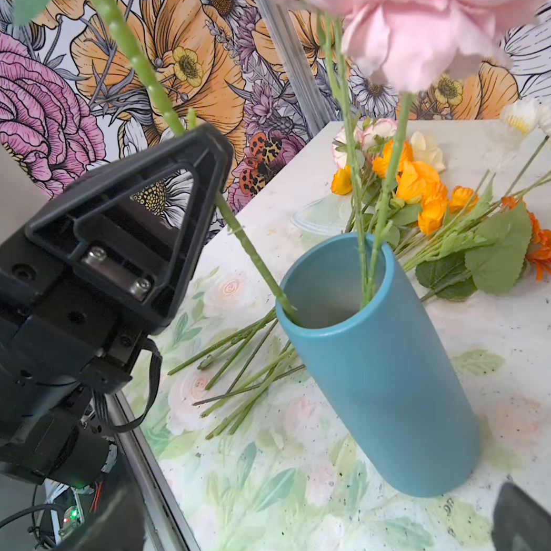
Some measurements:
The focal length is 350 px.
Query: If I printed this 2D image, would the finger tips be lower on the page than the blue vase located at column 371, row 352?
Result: yes
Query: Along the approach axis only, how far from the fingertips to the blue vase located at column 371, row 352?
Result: about 86 millimetres
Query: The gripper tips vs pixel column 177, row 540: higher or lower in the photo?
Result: higher
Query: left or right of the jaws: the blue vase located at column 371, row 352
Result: right
